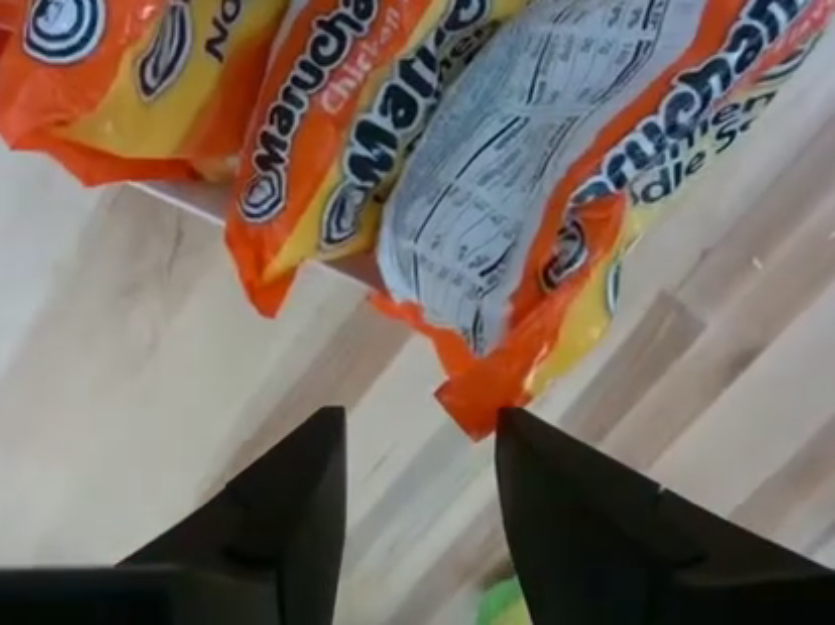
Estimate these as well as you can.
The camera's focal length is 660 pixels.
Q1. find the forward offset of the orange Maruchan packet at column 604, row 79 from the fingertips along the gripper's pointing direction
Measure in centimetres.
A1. About 2.0 centimetres.

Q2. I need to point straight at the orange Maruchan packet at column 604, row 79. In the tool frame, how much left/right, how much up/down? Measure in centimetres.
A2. 3.1 centimetres right, then 5.7 centimetres up.

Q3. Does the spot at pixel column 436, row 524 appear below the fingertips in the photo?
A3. Yes.

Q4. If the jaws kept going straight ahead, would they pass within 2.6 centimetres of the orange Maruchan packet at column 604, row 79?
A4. No

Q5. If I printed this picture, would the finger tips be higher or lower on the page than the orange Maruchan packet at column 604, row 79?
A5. Lower.

